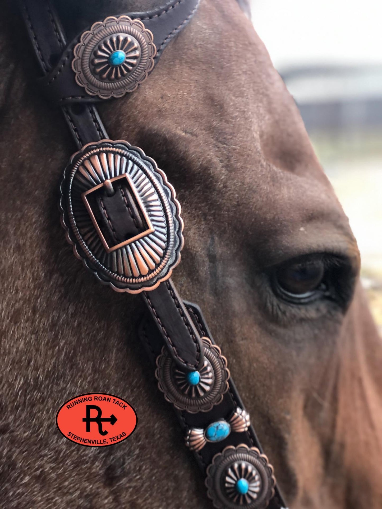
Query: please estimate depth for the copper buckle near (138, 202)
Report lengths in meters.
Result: The copper buckle near (138, 202) lies at roughly 0.353 m from the camera.
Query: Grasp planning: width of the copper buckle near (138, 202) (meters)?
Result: The breadth of the copper buckle near (138, 202) is about 0.027 m.
